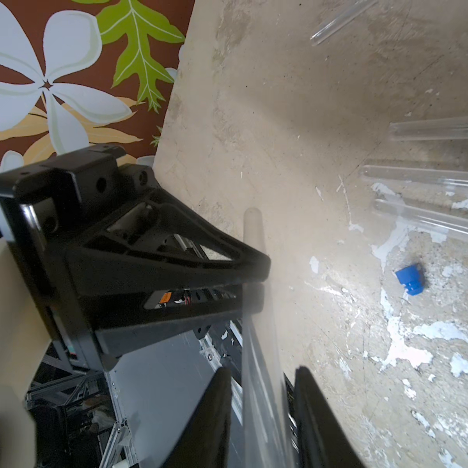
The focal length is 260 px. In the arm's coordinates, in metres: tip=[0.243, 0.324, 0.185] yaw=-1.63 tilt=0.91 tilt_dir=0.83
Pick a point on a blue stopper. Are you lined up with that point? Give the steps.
Blue stopper: at (408, 275)
Going straight down, the gripper lands at: (261, 382)
Error right in the picture ≈ 0.002 m
Error up in the picture ≈ 0.027 m
Picture right, in the arm's axes = (cos(yaw), sin(yaw)) = (cos(-1.63), sin(-1.63)) = (-0.059, -0.998)
Picture up, in the arm's axes = (-sin(yaw), cos(yaw)) = (0.998, -0.059)
Move = error right × picture right + error up × picture up = 0.002 × (-0.059, -0.998) + 0.027 × (0.998, -0.059) = (0.027, -0.004) m
Target = tip + move = (0.243, 0.324) + (0.027, -0.004) = (0.270, 0.320) m
Length of the move = √(0.027² + (-0.004)²) = 0.027 m
Lined up (within 0.02 m)? 0.027 ≥ 0.02, so no
